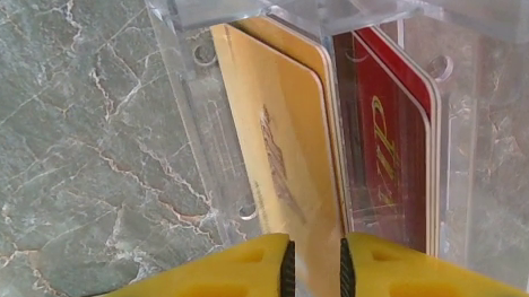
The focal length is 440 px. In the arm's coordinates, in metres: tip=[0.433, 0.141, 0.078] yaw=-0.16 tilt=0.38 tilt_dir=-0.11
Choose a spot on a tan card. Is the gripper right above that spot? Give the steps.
Tan card: pixel (280, 147)
Spot straight below the gripper: (291, 199)
Offset right in the image ≈ 0.000 m
Offset up in the image ≈ 0.011 m
Image right, in the arm's axes = (cos(yaw), sin(yaw)) = (cos(-0.16), sin(-0.16)) = (0.987, -0.159)
Image up, in the arm's axes = (-sin(yaw), cos(yaw)) = (0.159, 0.987)
Move = offset right · image right + offset up · image up = 0.000 · (0.987, -0.159) + 0.011 · (0.159, 0.987) = (0.002, 0.011) m
Target = tip + move = (0.433, 0.141) + (0.002, 0.011) = (0.435, 0.152) m
Distance to move = √(0.002² + 0.011²) = 0.011 m
Lined up (within 0.02 m)? 0.011 < 0.02, so yes
